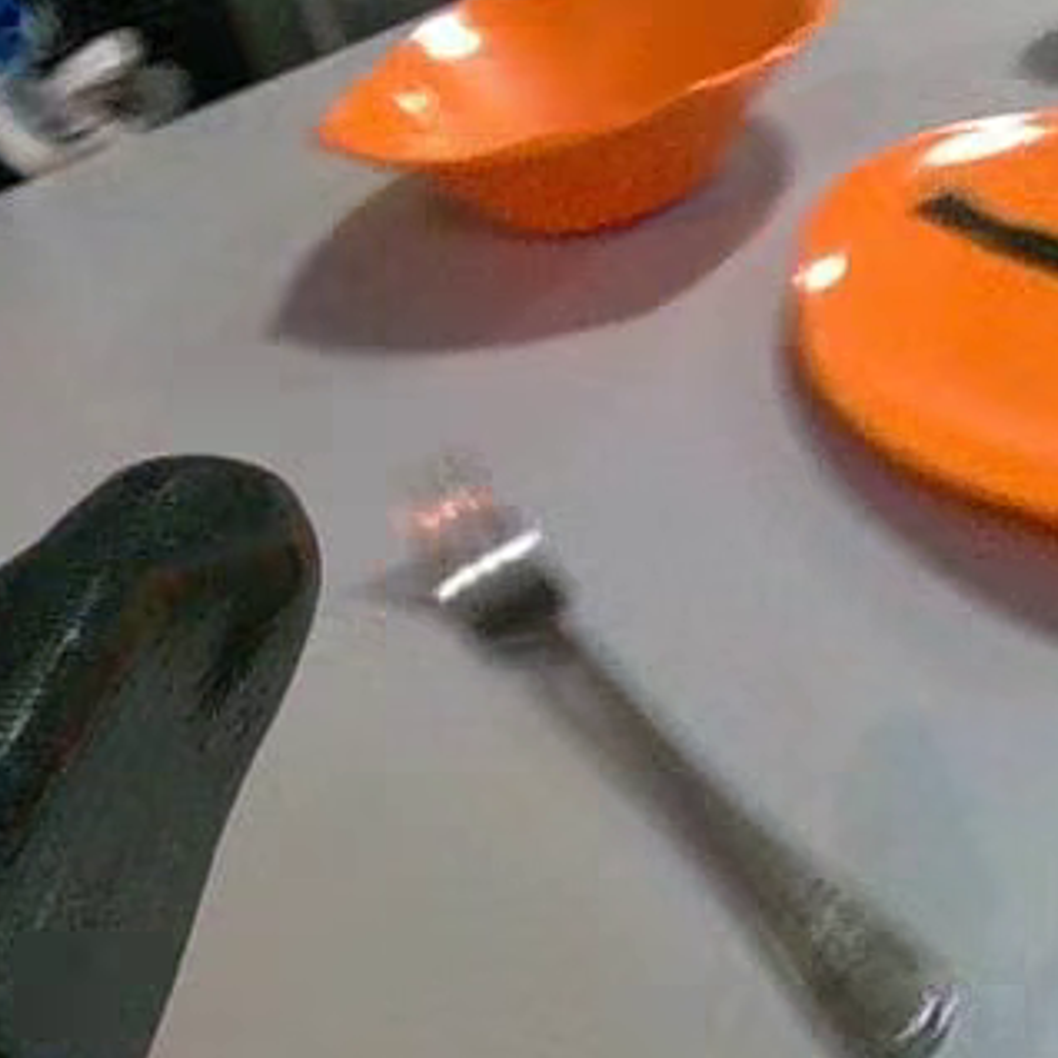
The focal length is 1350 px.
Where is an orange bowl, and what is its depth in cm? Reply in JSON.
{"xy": [567, 101], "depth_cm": 55.6}
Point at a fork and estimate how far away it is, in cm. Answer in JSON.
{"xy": [876, 989], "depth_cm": 21.6}
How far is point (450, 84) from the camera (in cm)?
54.5
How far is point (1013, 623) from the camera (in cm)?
27.4
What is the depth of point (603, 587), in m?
0.317
